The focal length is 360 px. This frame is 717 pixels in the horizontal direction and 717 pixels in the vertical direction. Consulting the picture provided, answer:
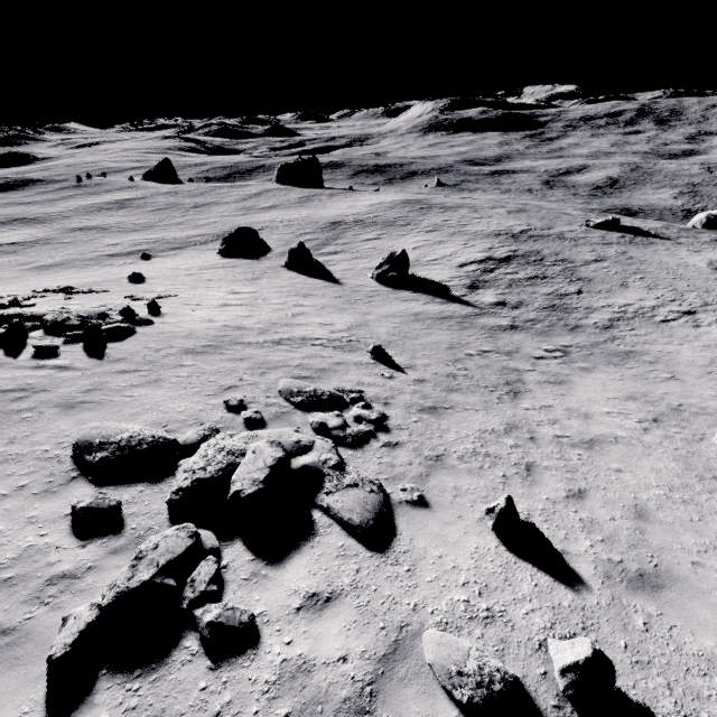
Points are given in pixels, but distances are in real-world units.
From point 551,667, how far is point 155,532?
5.91m

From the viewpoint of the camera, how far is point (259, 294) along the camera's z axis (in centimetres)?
2216

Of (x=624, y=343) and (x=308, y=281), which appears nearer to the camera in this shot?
(x=624, y=343)

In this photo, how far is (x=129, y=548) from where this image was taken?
17.7 ft

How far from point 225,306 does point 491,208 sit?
4490cm

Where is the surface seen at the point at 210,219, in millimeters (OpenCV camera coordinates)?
(-23395, -21982, 56500)

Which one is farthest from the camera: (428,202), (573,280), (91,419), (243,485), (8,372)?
(428,202)

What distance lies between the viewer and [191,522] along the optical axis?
598cm

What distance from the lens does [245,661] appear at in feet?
13.7

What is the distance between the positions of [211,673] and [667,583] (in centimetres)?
702

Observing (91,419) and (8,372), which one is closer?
(91,419)

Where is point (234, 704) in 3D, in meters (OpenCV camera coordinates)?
(-1.32, 3.68, 3.82)

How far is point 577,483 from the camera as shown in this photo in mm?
8133

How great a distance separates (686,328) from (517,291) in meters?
8.82

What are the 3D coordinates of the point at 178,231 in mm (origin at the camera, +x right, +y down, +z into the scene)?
(-25235, -17845, 50312)

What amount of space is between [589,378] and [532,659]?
39.0ft

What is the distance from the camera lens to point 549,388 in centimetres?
1297

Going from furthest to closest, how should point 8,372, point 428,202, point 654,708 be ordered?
point 428,202 > point 8,372 > point 654,708

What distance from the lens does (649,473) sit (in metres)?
8.68

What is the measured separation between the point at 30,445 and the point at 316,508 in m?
6.04

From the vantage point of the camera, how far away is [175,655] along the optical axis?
4.17m

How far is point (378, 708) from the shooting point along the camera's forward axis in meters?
3.90
